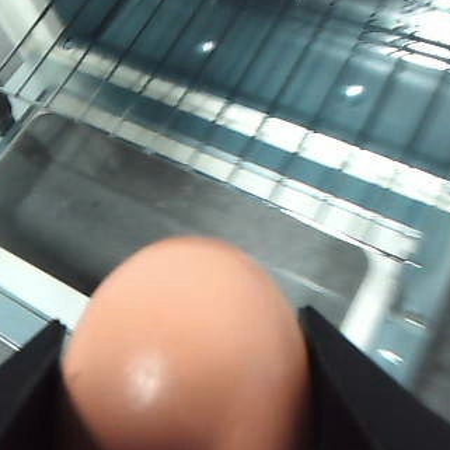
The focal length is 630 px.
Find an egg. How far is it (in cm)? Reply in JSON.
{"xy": [185, 410], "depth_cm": 8.7}
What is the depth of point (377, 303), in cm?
33.7
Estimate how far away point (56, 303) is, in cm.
37.4
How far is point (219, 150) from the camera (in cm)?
39.4
